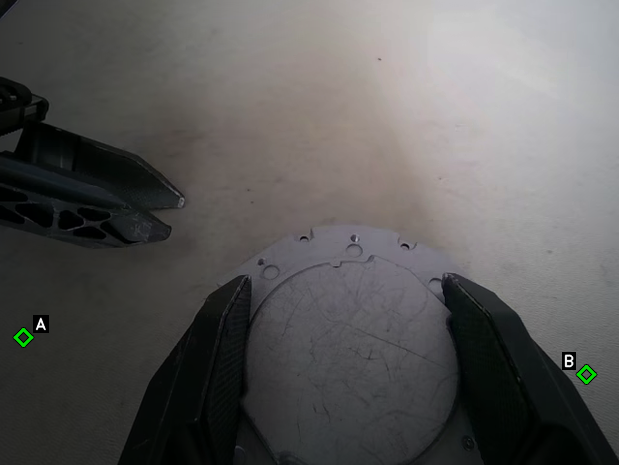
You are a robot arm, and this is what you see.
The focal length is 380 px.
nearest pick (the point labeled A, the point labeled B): the point labeled B
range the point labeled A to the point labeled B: 187 mm
